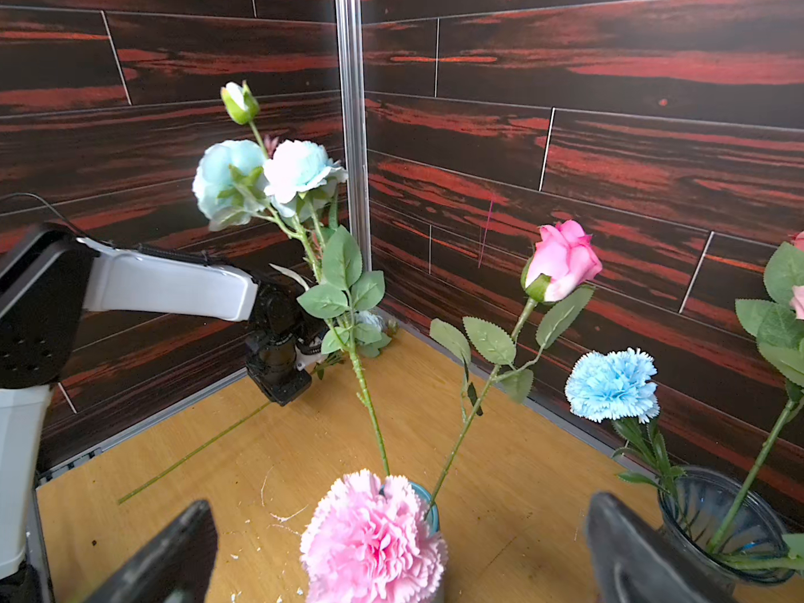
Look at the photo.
How far left or right, up or down, and forward or back must the fingertips move to reach the pink bloom at (x=373, y=559)? (in mm)
Left 11 mm, down 107 mm, forward 55 mm.

In which lateral direction, left or right, does the long green stem at (x=793, y=404) sit relative to the gripper?
Right.

How much farther forward along the gripper's axis is the long green stem at (x=793, y=404) than the fingertips? (in mm)
Approx. 201 mm.

